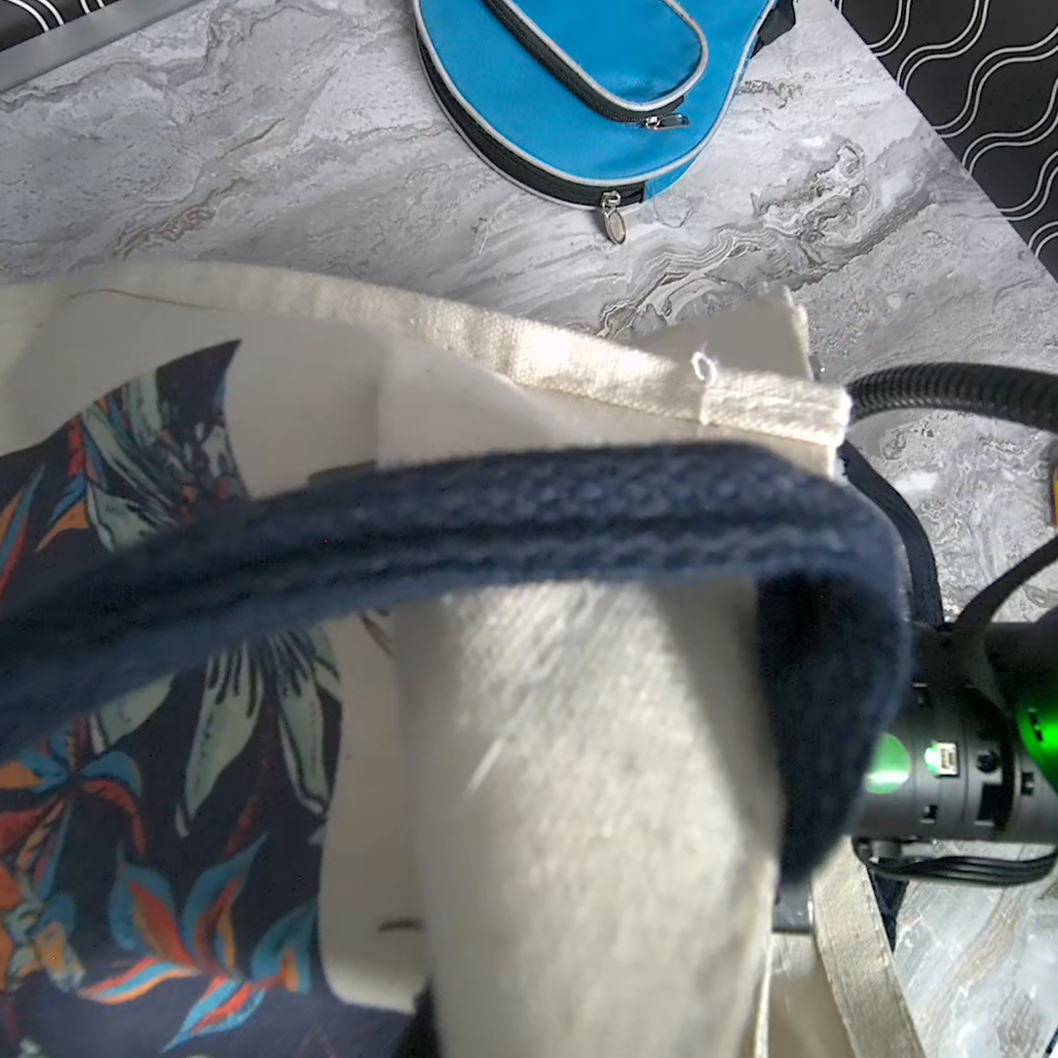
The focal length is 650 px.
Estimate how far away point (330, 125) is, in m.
0.37
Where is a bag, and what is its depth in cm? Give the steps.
Position in the image: (590, 21)
Endpoints: (429, 78), (740, 78)
Apparent size = 740 − 429 = 311 px
Physical size ≈ 18.9 cm
Distance from the camera = focal length × physical size ÷ apparent size = 650 × 18.9 ÷ 311 = 39.5 cm
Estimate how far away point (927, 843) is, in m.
0.18
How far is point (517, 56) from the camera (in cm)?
37.0
